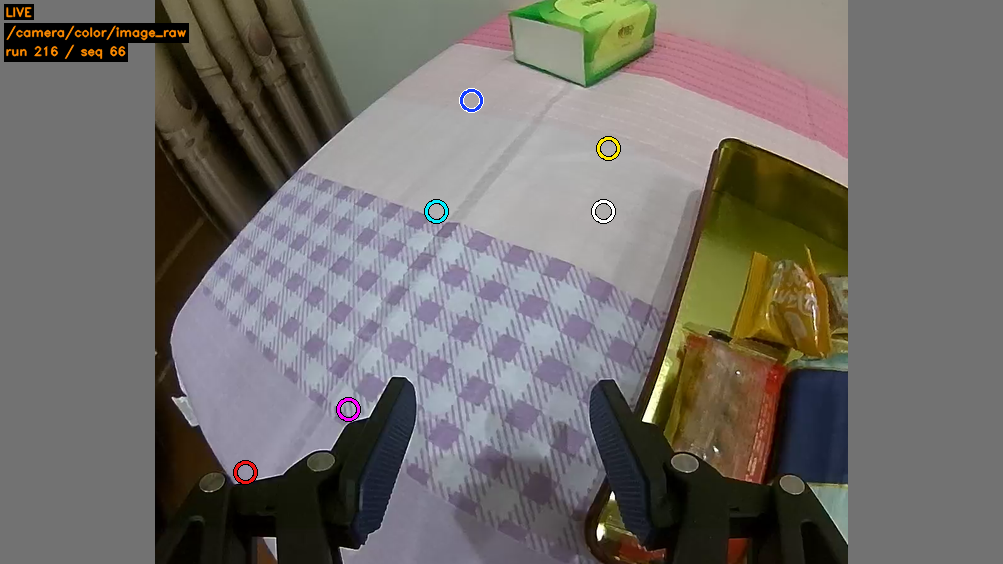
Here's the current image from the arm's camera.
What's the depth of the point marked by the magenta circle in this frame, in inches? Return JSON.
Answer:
{"value_in": 7.7}
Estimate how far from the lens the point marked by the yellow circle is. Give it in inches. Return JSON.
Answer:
{"value_in": 11.1}
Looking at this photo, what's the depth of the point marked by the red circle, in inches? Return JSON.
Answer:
{"value_in": 7.0}
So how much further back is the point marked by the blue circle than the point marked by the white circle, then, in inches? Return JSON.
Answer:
{"value_in": 3.7}
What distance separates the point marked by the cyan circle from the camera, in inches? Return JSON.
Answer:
{"value_in": 10.4}
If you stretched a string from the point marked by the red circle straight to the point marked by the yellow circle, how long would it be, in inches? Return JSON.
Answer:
{"value_in": 13.5}
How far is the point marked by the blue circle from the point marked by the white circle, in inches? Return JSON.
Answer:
{"value_in": 7.3}
